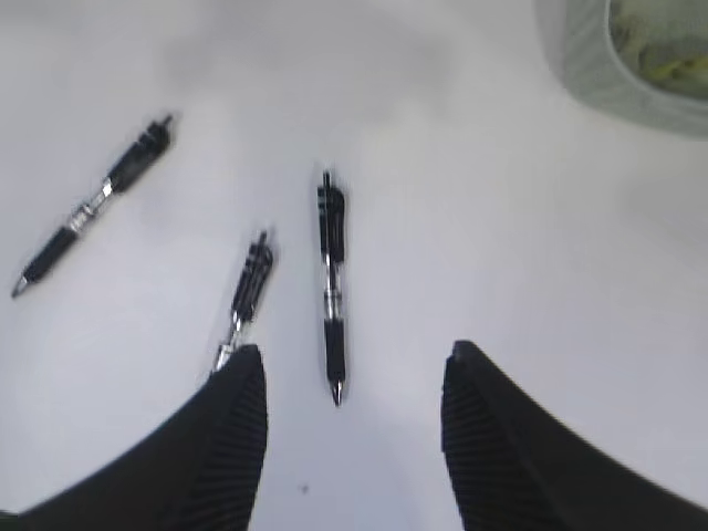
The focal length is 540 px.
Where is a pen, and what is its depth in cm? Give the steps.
Position in the image: (148, 148)
Opposite edges: (17, 296), (169, 125)
Apparent span = √((169 - 17)² + (296 - 125)²) = 229 px
True span ≈ 14.0 cm
Distance from the camera = focal length × true span / apparent span = 540 × 14.0 / 229 = 33.0 cm
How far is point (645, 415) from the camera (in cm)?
34.0
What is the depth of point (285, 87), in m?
0.330
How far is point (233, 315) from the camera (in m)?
0.333
